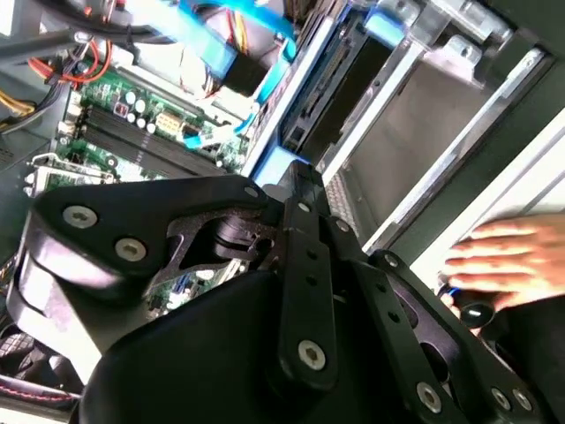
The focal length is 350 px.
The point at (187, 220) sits 3.6 inches from the camera.
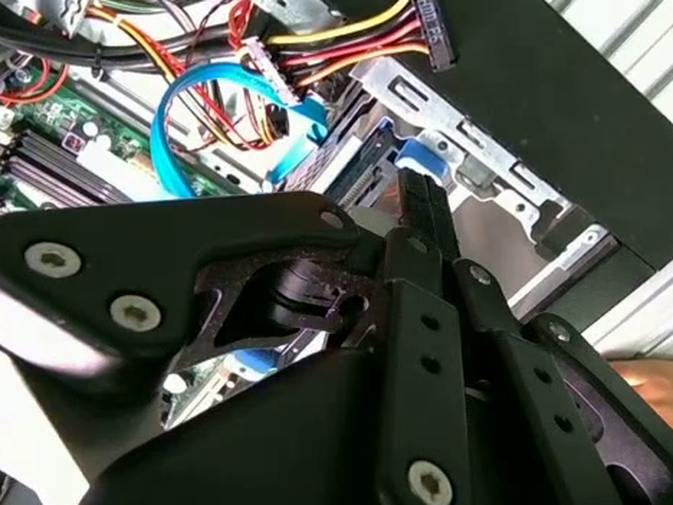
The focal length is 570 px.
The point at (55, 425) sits 2.7 inches from the camera.
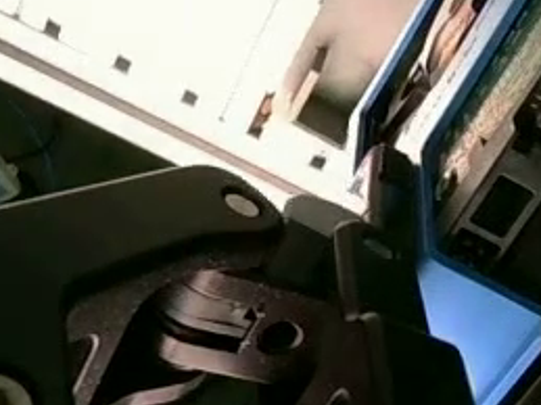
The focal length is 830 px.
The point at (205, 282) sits 4.1 inches from the camera.
